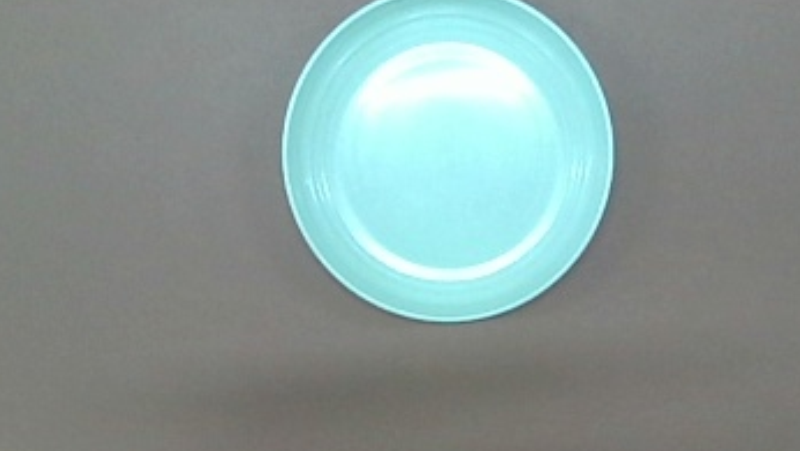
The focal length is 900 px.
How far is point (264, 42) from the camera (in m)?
0.547
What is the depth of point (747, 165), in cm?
56.0
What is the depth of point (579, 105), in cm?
53.6
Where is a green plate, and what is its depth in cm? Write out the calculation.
Position in the image: (447, 156)
Endpoints: (280, 153), (616, 153)
Span in pixels = 616 − 280 = 336 px
Real span ≈ 20.0 cm
Distance from the camera = focal length × real span ÷ span in pixels = 900 × 20.0 ÷ 336 = 53.6 cm
